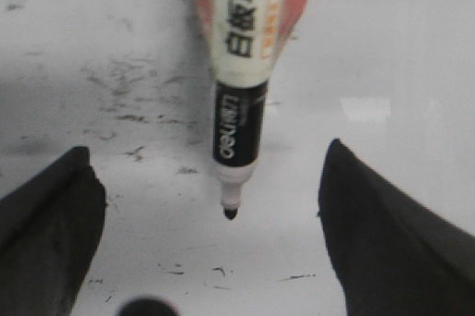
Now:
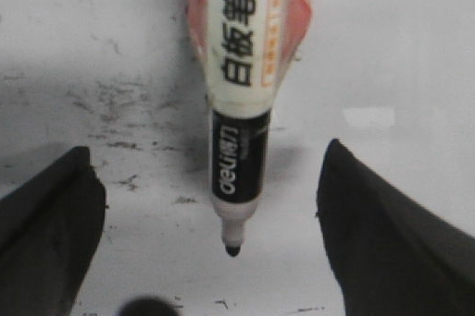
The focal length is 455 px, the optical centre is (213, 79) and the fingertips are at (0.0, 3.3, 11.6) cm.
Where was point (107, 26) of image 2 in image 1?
[122, 6]
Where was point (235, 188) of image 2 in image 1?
[234, 153]
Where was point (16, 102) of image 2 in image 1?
[35, 76]
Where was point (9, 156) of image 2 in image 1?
[27, 128]
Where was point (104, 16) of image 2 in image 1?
out of view
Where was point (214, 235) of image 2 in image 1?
[213, 203]
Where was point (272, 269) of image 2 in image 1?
[267, 236]
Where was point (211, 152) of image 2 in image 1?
[213, 121]
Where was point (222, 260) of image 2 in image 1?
[221, 227]
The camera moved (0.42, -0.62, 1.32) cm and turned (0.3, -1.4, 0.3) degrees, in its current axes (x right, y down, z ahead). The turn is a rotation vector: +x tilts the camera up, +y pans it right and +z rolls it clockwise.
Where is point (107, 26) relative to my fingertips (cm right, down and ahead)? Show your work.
Same point in image 1: (122, 6)
Lens distortion: small
Without the rotation = (122, 6) rotated by (-0.3, 1.4, -0.3) degrees = (133, 9)
Shift in x = 133 - 107 = 26 px
Pixels from centre = 133 - 213 = -80 px
Depth = (focal length * move right - pixels from centre * move ahead) / shift = (455 * 0.42 - (-80) * 1.32) / 26 = (191.1 - (-105.6)) / 26 = 296.7 / 26 = 11.4 cm
Right of the camera = (x - centre x) * depth / focal length = (107 - 213) * 11.4 / 455 = -2.7 cm
Down from the camera = (y - centre y) * depth / focal length = (26 - 79) * 11.4 / 455 = -1.3 cm
From the fingertips = (right, down, depth) - fingertips = (-2.7, -1.3, 11.4) - (0.0, 3.3, 11.6) = (-2.7, -4.6, -0.2) cm
Between the fingers? no
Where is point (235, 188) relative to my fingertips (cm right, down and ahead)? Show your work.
Same point in image 1: (234, 153)
Lens distortion: small
Without the rotation = (234, 153) rotated by (-0.3, 1.4, -0.3) degrees = (246, 155)
Shift in y = 155 - 188 = -33 px
Pixels from centre = 155 - 79 = 76 px
Depth = (focal length * move down - pixels from centre * move ahead) / shift = (455 * (-0.62) - 76 * 1.32) / (-33) = (-282.1 - 100.32) / (-33) = -382.42 / (-33) = 11.6 cm
Right of the camera = (x - centre x) * depth / focal length = (235 - 213) * 11.6 / 455 = 0.6 cm
Down from the camera = (y - centre y) * depth / focal length = (188 - 79) * 11.6 / 455 = 2.8 cm
From the fingertips = (right, down, depth) - fingertips = (0.6, 2.8, 11.6) - (0.0, 3.3, 11.6) = (0.6, -0.5, 0.0) cm
Between the fingers? yes
